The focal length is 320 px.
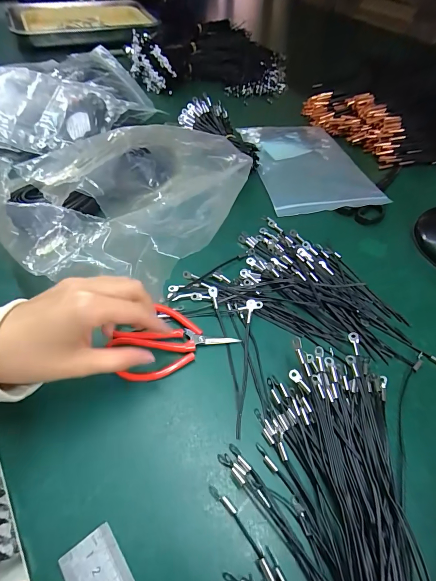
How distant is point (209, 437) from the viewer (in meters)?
0.24

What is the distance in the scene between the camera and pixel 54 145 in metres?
0.47

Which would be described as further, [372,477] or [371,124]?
[371,124]

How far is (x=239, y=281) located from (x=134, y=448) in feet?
0.61

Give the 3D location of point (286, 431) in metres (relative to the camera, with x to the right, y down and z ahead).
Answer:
(0.053, 0.109, 0.240)

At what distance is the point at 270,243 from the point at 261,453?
227 mm

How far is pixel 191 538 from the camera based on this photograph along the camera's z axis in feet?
0.66

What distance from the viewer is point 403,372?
0.914ft

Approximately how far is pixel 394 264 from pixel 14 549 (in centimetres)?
47.5

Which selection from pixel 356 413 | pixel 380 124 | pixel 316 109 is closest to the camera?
pixel 356 413

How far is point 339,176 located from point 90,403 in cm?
41.8

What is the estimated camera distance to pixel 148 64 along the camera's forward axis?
63.9cm

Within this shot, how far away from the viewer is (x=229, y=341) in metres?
0.29

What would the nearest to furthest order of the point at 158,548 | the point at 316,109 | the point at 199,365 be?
the point at 158,548, the point at 199,365, the point at 316,109

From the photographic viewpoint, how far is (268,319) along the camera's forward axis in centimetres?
31.0

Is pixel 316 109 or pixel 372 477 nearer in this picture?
pixel 372 477

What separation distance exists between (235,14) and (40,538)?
1.78 meters

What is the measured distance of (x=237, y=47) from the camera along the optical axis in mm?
670

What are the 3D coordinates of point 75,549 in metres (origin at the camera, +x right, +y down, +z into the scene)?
(-0.090, 0.163, 0.196)

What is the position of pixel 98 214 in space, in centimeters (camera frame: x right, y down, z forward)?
(-11.0, -6.9, 29.9)

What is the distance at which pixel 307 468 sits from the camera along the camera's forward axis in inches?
8.77

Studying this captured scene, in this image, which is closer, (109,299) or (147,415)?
(109,299)

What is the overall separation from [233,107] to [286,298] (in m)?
0.52
